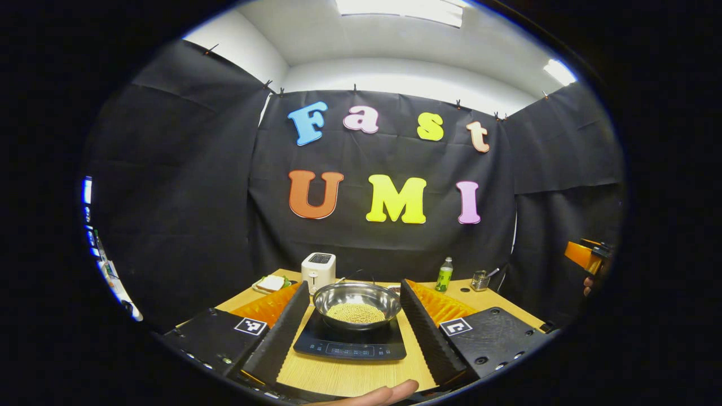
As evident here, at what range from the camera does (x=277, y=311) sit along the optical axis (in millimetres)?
87

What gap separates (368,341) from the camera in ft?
1.05

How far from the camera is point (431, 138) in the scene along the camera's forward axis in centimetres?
101.7

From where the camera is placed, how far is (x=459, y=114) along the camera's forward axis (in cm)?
103.5

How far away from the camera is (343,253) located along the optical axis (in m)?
0.95

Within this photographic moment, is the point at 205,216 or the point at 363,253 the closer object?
the point at 205,216

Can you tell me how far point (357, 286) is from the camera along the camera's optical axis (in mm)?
562

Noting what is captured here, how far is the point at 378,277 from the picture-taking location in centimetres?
94.2

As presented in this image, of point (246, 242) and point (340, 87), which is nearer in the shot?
point (246, 242)

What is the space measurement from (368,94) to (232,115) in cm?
89.8

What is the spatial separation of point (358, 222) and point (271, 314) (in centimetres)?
89.4

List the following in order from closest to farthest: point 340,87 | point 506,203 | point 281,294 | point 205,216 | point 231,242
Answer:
point 281,294, point 205,216, point 231,242, point 506,203, point 340,87

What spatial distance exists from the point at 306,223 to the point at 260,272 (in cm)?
46.7

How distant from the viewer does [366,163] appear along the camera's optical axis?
0.99m

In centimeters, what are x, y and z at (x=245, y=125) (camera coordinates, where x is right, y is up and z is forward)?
(-68.8, 55.5, 82.6)

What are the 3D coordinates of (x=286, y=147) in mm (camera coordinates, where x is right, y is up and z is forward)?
(-443, 404, 974)

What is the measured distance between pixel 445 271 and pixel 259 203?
1038 millimetres

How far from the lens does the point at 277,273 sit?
31.21 inches

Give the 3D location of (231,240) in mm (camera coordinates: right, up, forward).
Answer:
(-675, -205, 762)

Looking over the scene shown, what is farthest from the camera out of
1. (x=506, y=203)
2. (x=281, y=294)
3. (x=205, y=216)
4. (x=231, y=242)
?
(x=506, y=203)

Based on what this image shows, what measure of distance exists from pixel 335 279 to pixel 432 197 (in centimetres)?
73.4

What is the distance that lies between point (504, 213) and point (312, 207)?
1195 millimetres
